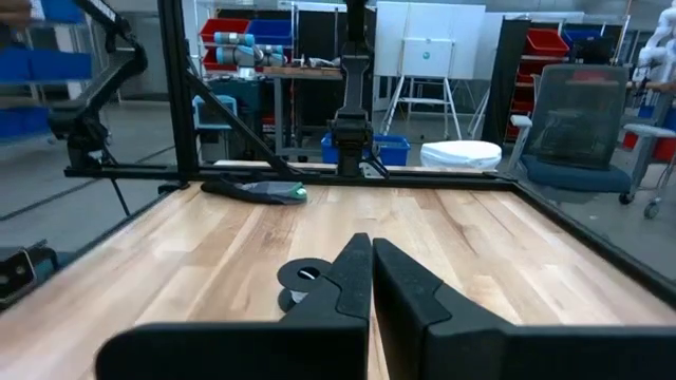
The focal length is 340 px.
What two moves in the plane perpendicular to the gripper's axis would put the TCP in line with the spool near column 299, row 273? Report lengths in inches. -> Left: 2.2in / down: 6.3in.
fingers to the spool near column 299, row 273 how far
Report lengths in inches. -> 11.0in.
